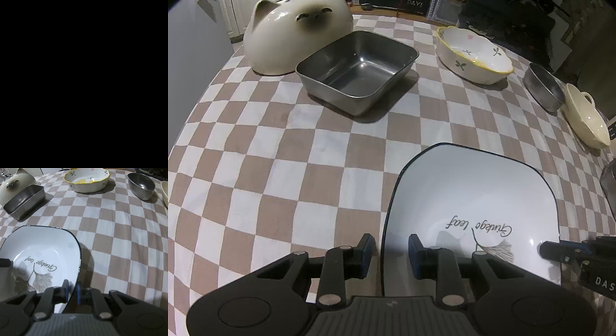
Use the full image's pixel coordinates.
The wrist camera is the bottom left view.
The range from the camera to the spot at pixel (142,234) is 20.7 cm.
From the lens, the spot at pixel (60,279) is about 17.9 cm away.
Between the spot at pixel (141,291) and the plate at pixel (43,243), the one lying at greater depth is the plate at pixel (43,243).
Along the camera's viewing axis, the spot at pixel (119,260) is 18.8 cm out.
